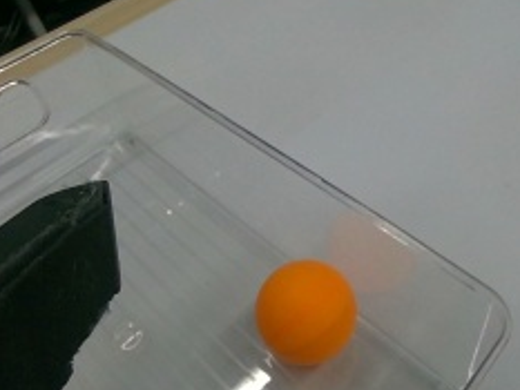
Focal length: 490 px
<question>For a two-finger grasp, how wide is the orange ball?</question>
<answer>3.9 cm.</answer>
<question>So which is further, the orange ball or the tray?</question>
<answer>The tray.</answer>
